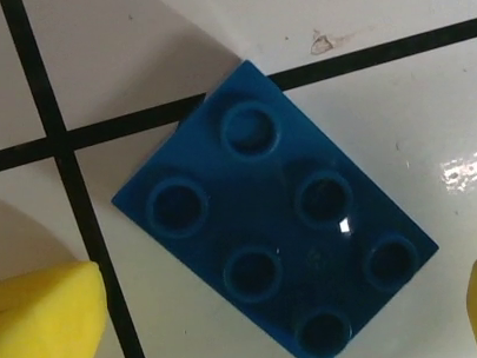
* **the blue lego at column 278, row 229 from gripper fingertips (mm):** 13
